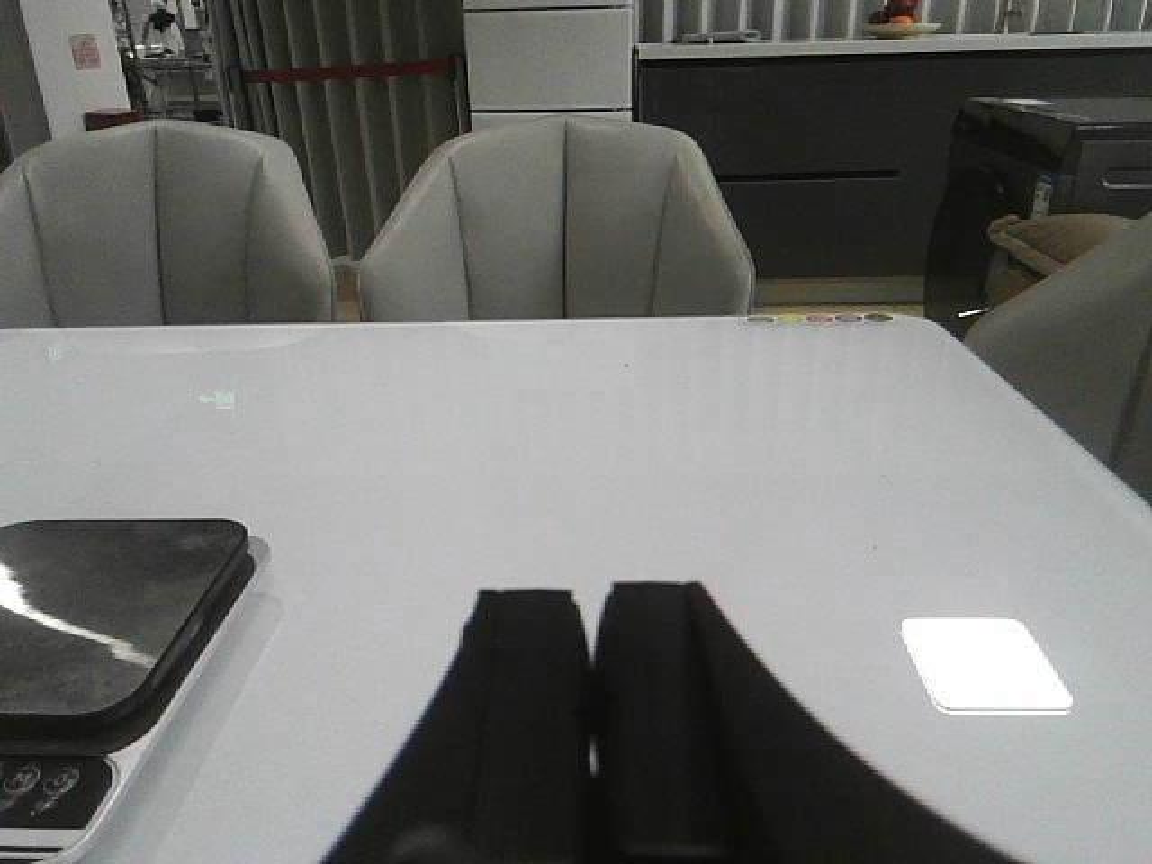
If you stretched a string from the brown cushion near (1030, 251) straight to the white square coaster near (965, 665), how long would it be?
about 130.5 centimeters
